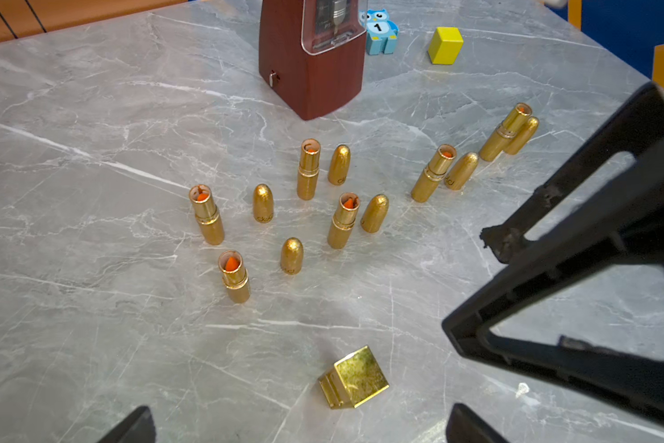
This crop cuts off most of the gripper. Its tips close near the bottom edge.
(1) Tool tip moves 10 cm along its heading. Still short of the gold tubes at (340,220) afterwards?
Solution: yes
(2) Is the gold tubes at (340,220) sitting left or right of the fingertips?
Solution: Looks like right.
